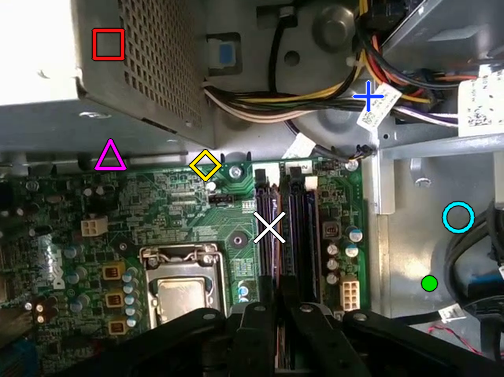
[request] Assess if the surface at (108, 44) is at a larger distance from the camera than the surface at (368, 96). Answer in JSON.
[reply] {"estimate": false}
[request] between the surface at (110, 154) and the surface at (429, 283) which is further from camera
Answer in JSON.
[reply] {"estimate": "surface at (429, 283)"}
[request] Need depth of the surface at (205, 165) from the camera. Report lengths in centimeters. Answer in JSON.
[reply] {"estimate_cm": 19.9}
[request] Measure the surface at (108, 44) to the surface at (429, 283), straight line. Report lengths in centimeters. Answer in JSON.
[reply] {"estimate_cm": 23.6}
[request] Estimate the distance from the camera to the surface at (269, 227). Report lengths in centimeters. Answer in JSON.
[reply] {"estimate_cm": 19.3}
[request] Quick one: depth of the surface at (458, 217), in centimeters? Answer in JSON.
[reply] {"estimate_cm": 21.2}
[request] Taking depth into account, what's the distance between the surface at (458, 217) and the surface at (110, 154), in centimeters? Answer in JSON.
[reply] {"estimate_cm": 23.2}
